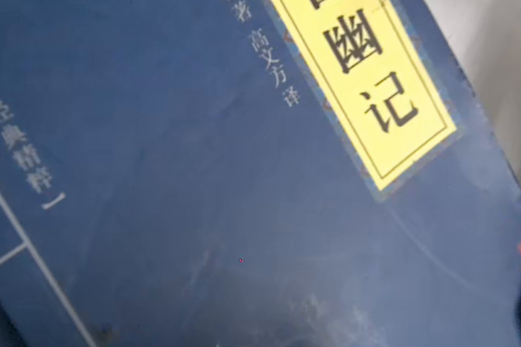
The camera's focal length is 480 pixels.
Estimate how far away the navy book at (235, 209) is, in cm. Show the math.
Real size ≈ 13.3 cm
Edges: (13, 320), (472, 92)
Size in the image = √((472 - 13)² + (320 - 92)²) = 513 px
Distance from the camera = focal length · real size / size in the image = 480 · 13.3 / 513 = 12.4 cm
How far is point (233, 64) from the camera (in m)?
0.121
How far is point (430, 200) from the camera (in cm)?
13.5
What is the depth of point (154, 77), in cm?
11.5
